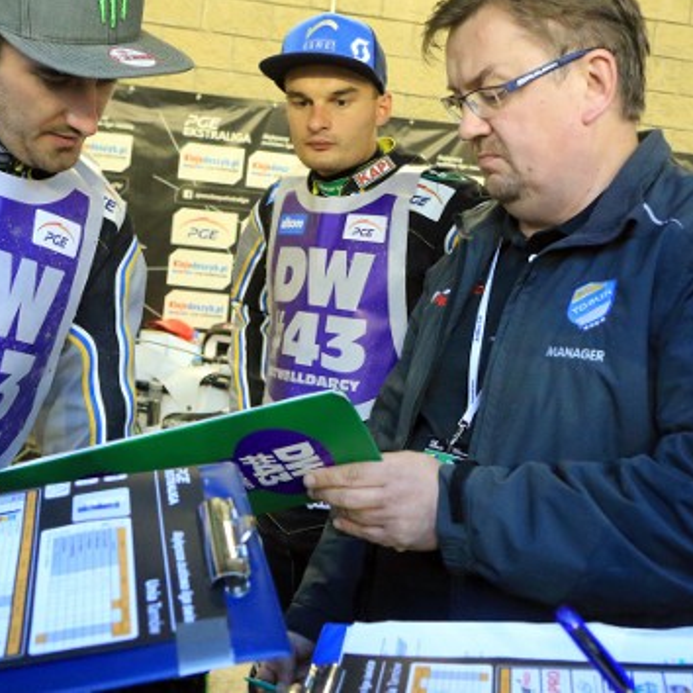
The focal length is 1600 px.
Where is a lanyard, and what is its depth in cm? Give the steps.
Position in the image: (476, 357)
Endpoints: (453, 449), (500, 243)
Size in the image = sqrt((500 - 453)^2 + (449 - 243)^2) = 211 px
Real size: about 23.9 cm
Depth = focal length * real size / size in the image = 1600 * 23.9 / 211 = 181.2 cm
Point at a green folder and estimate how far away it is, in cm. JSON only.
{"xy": [224, 439], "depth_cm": 157.8}
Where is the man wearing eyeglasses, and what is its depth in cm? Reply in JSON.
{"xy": [584, 357], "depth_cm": 168.7}
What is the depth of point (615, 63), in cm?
184.0
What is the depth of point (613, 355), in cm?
167.4
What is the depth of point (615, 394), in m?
1.670
